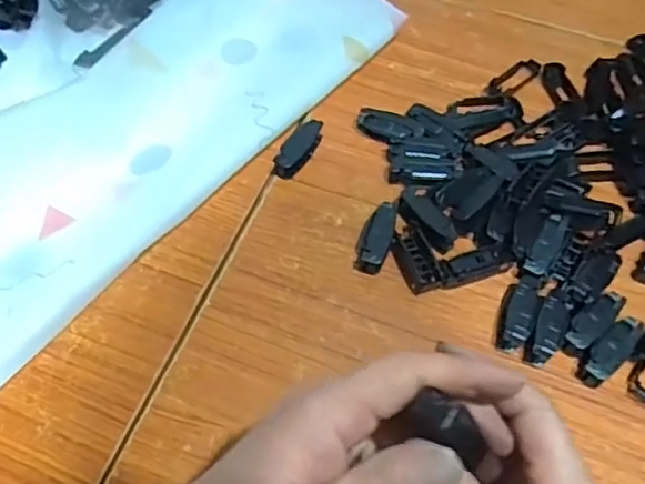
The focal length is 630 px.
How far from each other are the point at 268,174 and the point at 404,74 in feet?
0.491

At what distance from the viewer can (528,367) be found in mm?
379

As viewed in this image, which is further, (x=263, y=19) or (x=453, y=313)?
(x=263, y=19)

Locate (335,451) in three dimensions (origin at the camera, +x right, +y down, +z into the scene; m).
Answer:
(0.005, 0.077, 0.233)

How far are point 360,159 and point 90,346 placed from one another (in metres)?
0.223

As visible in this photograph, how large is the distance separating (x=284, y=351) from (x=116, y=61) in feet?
0.796

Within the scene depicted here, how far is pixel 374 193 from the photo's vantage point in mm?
445

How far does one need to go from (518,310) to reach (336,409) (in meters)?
0.190

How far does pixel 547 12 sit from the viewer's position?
55.4cm

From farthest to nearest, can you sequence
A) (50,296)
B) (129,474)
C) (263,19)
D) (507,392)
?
(263,19)
(50,296)
(129,474)
(507,392)

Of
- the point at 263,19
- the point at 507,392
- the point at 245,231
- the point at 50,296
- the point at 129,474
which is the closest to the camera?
the point at 507,392

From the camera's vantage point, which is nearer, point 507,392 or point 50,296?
point 507,392

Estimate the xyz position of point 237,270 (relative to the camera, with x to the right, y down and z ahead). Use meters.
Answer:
(-0.055, 0.018, 0.406)

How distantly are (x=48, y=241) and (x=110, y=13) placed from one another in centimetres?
21.6

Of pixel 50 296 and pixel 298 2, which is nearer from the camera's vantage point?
pixel 50 296

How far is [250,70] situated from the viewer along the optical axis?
18.78 inches

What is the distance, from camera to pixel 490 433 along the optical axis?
0.260 meters

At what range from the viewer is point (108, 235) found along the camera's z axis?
40.4 cm

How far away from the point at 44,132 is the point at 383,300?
25.4 cm

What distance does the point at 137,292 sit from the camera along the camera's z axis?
392 millimetres

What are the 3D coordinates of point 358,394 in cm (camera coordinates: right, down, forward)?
(1.3, 5.7, 23.7)

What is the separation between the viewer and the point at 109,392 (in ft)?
1.183

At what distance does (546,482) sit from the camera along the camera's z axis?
0.800 feet
